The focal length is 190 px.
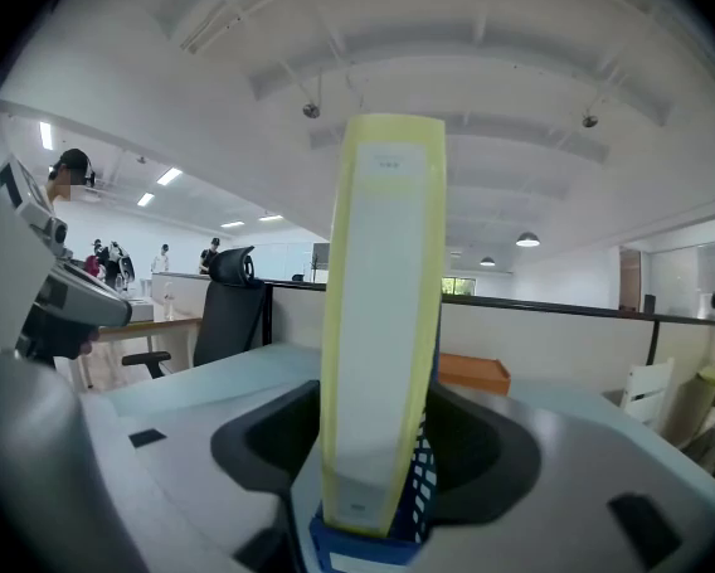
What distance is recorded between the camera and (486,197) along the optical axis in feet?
11.614

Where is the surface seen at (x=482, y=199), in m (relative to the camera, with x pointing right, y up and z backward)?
(2.857, 2.040, -3.657)

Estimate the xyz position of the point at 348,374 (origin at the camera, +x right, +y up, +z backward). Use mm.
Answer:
(-4, -31, -64)

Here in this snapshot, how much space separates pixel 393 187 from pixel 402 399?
7.7 cm

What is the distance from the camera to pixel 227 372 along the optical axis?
45.0 cm

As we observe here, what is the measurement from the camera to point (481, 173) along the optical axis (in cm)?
300.9

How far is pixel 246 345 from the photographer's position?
616mm

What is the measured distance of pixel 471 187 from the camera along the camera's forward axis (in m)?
3.469

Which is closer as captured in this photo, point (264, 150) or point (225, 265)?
point (225, 265)

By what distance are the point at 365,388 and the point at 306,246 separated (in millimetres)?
5558

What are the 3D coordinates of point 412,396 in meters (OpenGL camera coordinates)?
(0.020, -0.040, -0.061)

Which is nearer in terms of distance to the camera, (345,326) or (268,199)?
(345,326)

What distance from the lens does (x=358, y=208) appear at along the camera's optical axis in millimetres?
63

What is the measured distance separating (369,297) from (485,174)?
4.464 m

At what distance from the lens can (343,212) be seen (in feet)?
0.211

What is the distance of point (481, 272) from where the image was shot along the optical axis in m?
5.216

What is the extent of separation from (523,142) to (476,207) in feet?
6.649

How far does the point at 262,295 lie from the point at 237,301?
0.163 metres

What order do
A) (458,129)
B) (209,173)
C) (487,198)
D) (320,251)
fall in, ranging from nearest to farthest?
(209,173) → (458,129) → (487,198) → (320,251)

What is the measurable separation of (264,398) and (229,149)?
10.182ft

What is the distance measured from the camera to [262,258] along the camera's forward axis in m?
5.704

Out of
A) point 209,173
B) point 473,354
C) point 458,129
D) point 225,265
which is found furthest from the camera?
point 458,129

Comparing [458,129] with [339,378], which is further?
[458,129]
